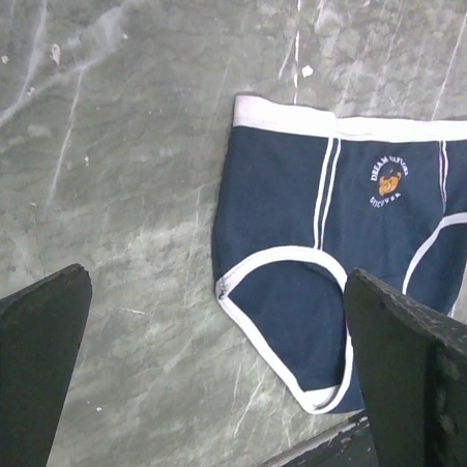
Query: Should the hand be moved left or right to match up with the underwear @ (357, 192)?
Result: right
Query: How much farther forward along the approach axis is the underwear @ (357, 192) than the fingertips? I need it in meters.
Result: 0.124 meters
